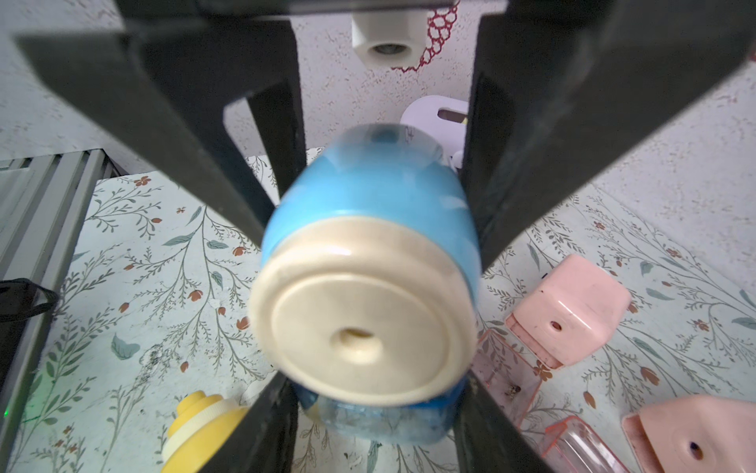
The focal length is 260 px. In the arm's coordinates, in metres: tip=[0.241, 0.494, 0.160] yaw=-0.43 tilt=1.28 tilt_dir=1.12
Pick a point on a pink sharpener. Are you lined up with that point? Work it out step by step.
Pink sharpener: at (563, 321)
Spot straight below the gripper: (376, 383)
Gap right in the image ≈ 0.146 m
Gap up in the image ≈ 0.069 m
Image right, in the arm's axes = (cos(yaw), sin(yaw)) = (cos(-0.43), sin(-0.43)) = (0.909, -0.417)
Image up, in the arm's axes = (-sin(yaw), cos(yaw)) = (0.417, 0.909)
Move = gap right × image right + gap up × image up = 0.146 × (0.909, -0.417) + 0.069 × (0.417, 0.909) = (0.161, 0.002) m
Target = tip + move = (0.241, 0.494) + (0.161, 0.002) = (0.402, 0.496) m
Distance to move = √(0.161² + 0.002²) = 0.161 m
Lined up (within 0.02 m)? 0.161 ≥ 0.02, so no
